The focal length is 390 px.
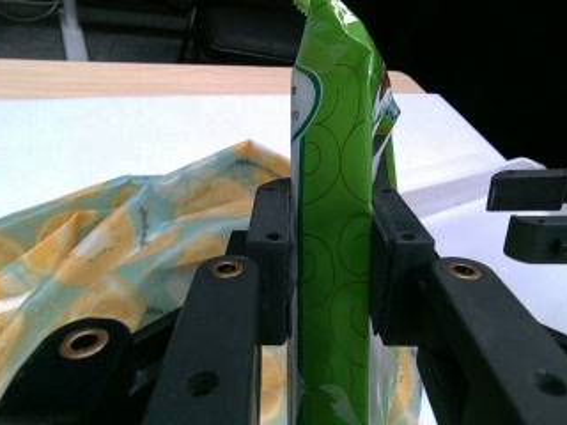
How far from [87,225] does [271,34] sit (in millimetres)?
1005

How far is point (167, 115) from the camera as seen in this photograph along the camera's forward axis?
38.9 cm

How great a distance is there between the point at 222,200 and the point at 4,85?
0.286 meters

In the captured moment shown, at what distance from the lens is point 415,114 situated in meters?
0.554

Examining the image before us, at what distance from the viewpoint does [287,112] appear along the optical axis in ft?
1.496

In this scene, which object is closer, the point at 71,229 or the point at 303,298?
the point at 303,298

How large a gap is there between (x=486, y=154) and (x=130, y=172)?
474mm

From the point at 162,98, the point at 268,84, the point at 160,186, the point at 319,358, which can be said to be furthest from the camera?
the point at 268,84

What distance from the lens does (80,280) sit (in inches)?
7.77

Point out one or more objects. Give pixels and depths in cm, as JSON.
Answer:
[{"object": "green snack packet", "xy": [335, 220], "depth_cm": 8.8}]

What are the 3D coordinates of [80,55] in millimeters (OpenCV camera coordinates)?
(-726, -562, 1397)

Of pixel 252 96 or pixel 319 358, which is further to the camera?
pixel 252 96

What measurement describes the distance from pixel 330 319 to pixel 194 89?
427 mm

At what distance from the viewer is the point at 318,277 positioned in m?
0.089

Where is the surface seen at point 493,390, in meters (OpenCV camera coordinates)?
(0.028, 0.024, 0.050)

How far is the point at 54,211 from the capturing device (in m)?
0.225

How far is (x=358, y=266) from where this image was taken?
0.088 metres

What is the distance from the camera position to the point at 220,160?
0.233m
